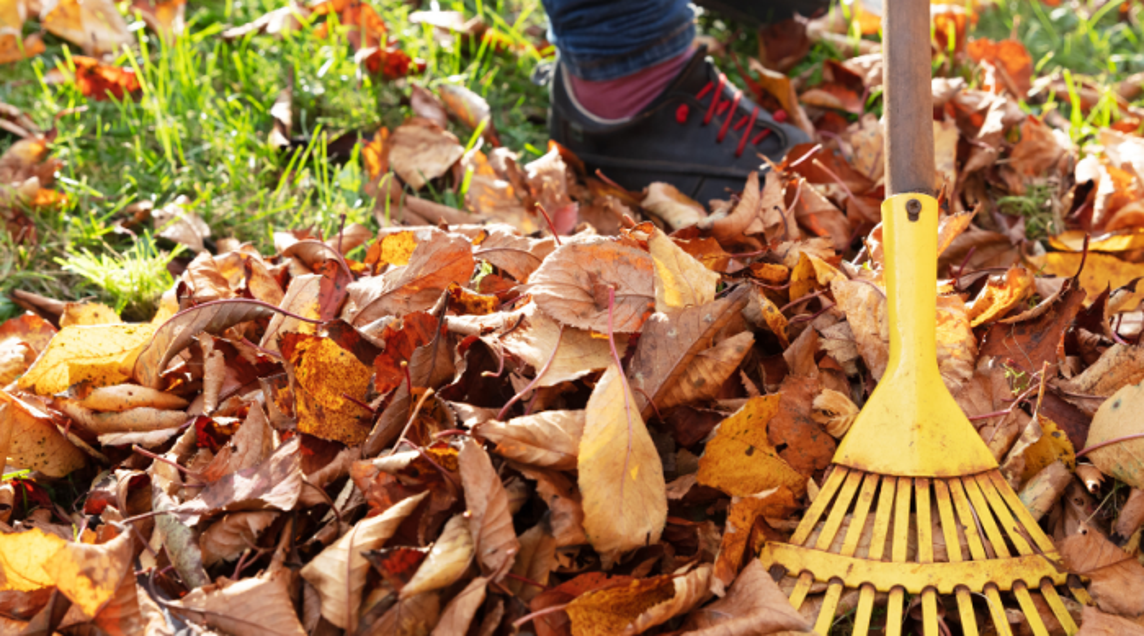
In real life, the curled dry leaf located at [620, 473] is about 10.6 centimetres long.
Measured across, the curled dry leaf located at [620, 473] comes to 4.8 centimetres.
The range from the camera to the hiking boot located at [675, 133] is 111.3 centimetres.
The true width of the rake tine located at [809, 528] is 0.9 centimetres.
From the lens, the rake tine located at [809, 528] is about 66.4 centimetres away.
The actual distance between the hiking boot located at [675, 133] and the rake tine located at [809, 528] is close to 55.1 centimetres.
